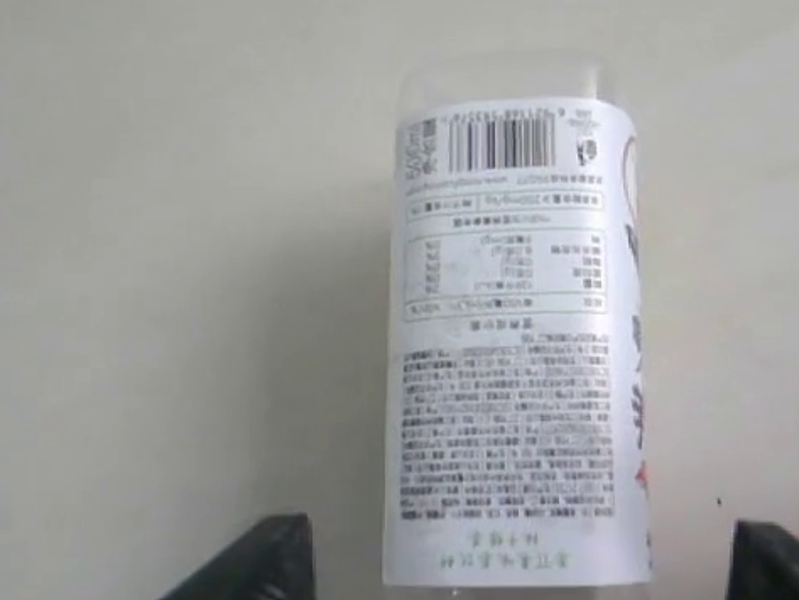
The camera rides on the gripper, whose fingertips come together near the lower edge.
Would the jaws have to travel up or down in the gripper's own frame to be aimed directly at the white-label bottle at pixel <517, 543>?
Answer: Down
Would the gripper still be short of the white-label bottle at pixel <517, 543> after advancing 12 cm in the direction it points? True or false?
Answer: False
